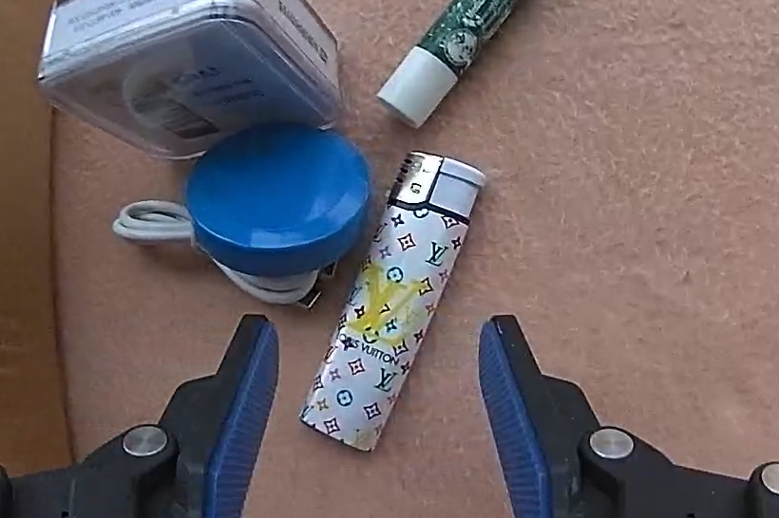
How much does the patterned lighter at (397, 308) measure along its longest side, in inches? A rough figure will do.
3
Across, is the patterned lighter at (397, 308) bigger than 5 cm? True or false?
false
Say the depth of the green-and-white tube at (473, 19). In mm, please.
159
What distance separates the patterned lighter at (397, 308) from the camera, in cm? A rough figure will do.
15
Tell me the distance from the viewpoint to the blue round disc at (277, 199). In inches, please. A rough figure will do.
6
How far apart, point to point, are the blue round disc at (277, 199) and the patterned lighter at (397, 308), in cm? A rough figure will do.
4
